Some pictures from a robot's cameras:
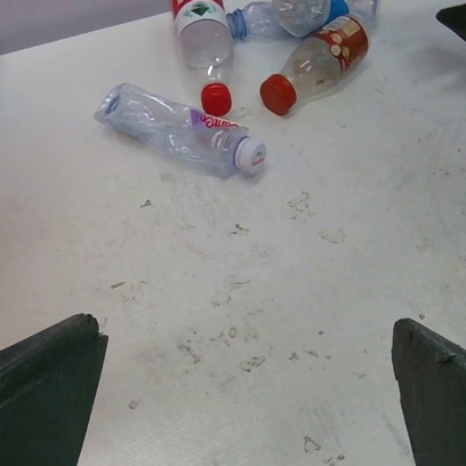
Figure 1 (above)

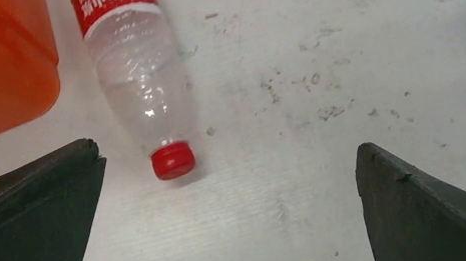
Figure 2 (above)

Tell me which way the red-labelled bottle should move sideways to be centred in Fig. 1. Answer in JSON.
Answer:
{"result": "left"}
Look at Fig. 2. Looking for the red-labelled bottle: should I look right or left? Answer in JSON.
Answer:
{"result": "left"}
